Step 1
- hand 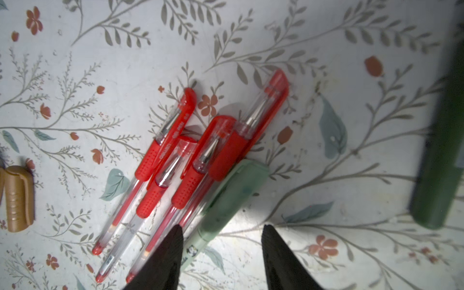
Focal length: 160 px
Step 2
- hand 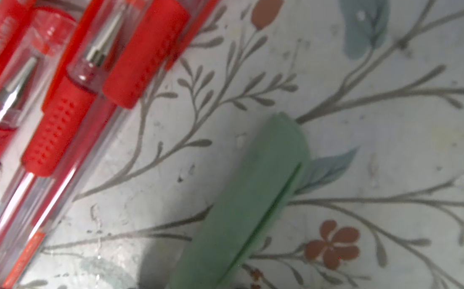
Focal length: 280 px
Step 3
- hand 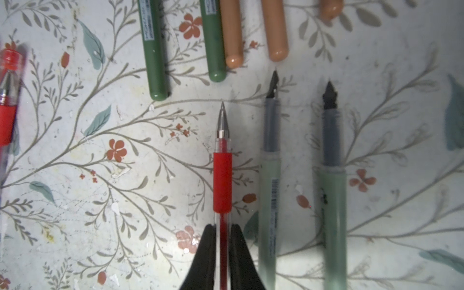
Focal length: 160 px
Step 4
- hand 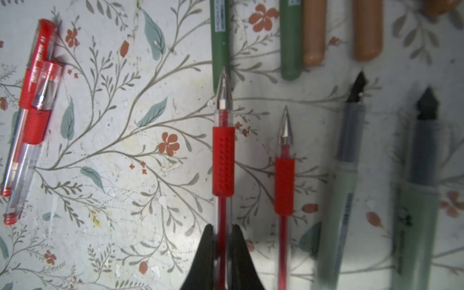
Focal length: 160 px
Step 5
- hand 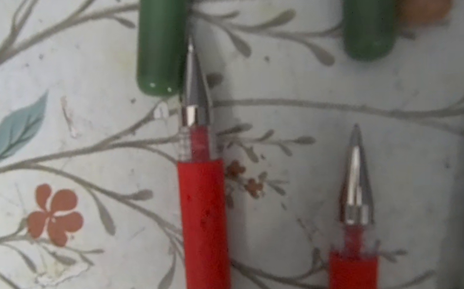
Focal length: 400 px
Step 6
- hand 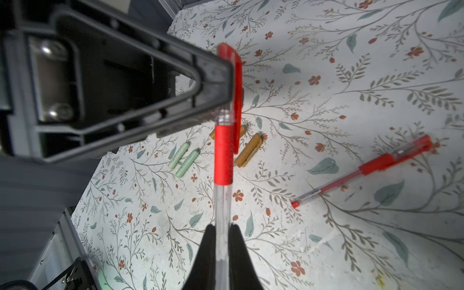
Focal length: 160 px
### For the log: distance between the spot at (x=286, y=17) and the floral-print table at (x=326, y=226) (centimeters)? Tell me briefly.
34 centimeters or so.

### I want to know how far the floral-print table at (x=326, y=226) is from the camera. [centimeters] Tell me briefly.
18 centimeters from the camera.

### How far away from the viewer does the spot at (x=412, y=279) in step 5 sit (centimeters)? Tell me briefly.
9 centimeters or so.

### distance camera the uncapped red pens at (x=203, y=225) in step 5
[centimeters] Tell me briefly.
About 9 centimeters from the camera.

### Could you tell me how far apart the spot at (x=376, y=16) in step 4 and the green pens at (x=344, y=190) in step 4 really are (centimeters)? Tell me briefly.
It's about 7 centimeters.

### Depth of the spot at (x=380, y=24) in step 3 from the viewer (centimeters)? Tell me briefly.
Close to 8 centimeters.

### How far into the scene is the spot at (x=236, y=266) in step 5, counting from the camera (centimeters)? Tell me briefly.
Estimated at 9 centimeters.

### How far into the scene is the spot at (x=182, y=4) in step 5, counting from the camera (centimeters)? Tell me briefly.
Maybe 9 centimeters.

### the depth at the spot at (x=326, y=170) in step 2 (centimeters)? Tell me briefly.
The depth is 9 centimeters.

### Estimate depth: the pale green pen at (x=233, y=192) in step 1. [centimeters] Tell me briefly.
About 10 centimeters from the camera.

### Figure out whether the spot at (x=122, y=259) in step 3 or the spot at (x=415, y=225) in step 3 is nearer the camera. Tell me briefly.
That would be the spot at (x=415, y=225) in step 3.

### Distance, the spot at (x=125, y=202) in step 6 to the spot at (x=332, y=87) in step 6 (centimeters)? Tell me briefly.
Straight line: 45 centimeters.

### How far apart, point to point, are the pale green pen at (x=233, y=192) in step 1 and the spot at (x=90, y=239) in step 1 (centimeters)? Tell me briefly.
Roughly 14 centimeters in a straight line.

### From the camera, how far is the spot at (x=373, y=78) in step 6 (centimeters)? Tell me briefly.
Around 21 centimeters.

